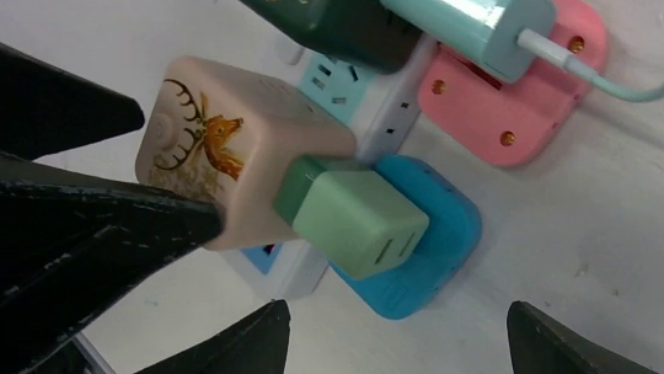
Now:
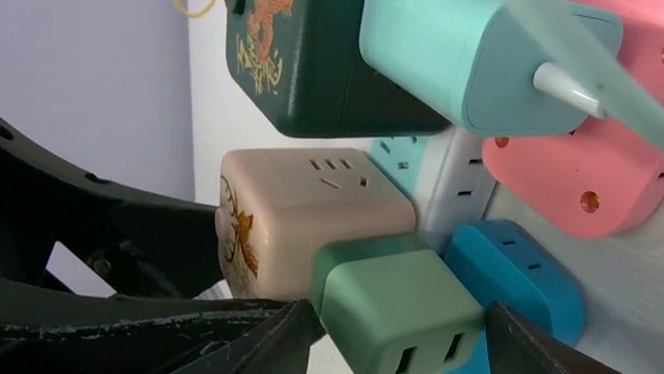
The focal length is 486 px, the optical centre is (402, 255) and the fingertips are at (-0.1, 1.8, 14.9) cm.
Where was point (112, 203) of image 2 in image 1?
[6, 58]
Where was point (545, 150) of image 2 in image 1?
[474, 99]
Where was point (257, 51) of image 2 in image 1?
out of view
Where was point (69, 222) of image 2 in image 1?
out of view
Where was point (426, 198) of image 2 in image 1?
[362, 130]
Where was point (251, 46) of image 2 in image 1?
out of view
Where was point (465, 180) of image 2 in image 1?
[393, 119]
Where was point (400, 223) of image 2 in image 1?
[346, 148]
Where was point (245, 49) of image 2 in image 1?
out of view
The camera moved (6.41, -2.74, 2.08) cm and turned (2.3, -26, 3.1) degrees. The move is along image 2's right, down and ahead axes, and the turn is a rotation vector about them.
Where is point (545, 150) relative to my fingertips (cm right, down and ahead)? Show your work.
In image 1: (474, 99)
Lens distortion: small
Corrected for the turn = (474, 99) rotated by (-2.3, 26, -3.1) degrees = (721, 82)
Shift in x = 721 - 545 = 176 px
Pixels from centre = 721 - 402 = 319 px
Depth = (focal length × move right - pixels from centre × move ahead) / shift = (486 × 6.41 - 319 × 2.08) / 176 = (3115.26 - 663.52) / 176 = 2451.74 / 176 = 13.9 cm
Right of the camera = (x - centre x) × depth / focal length = (545 - 402) × 13.9 / 486 = 4.1 cm
Down from the camera = (y - centre y) × depth / focal length = (150 - 255) × 13.9 / 486 = -3.0 cm
Offset = (right, down, depth) - fingertips = (4.1, -3.0, 13.9) - (-0.1, 1.8, 14.9) = (4.2, -4.8, -1.0) cm
Would the fingertips close on that exact spot? no
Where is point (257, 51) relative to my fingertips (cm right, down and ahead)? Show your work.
In image 1: out of view, so can't triangulate
Depth by eye ≈ 13.1 cm
Right of the camera = (x - centre x) × depth / focal length = (257 - 402) × 13.1 / 486 = -3.9 cm
Down from the camera = (y - centre y) × depth / focal length = (51 - 255) × 13.1 / 486 = -5.5 cm
Offset = (right, down, depth) - fingertips = (-3.9, -5.5, 13.1) - (-0.1, 1.8, 14.9) = (-3.8, -7.3, -1.8) cm
Would the fingertips close on that exact spot? no
